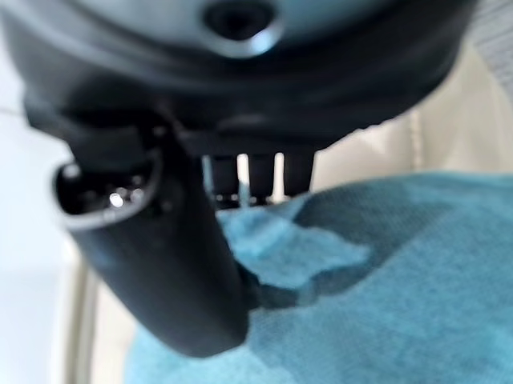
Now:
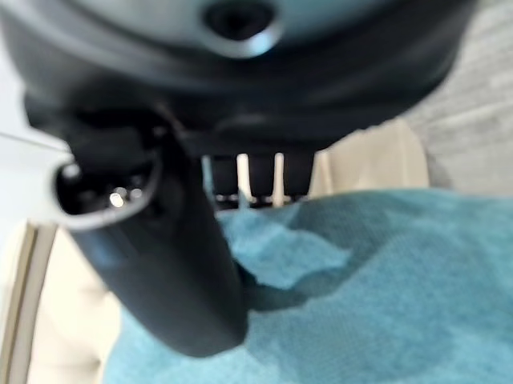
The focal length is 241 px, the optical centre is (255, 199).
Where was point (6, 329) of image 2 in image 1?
[71, 303]
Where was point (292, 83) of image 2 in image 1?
on the gripper
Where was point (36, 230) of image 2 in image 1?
hidden
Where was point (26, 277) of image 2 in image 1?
hidden
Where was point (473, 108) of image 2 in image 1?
out of view
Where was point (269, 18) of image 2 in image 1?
on the gripper
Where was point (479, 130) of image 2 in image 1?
out of view
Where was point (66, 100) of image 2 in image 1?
on the gripper
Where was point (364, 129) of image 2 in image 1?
on the gripper
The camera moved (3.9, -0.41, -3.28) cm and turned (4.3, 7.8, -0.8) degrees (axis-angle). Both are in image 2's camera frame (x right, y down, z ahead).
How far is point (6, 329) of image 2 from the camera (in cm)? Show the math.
Match in image 1: (71, 303)
Lens distortion: too large to triangulate
Estimated depth ≈ 61.0 cm
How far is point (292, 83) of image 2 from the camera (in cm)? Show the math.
Match in image 1: it moves with the camera, so can't triangulate
Estimated depth ≈ 5.4 cm
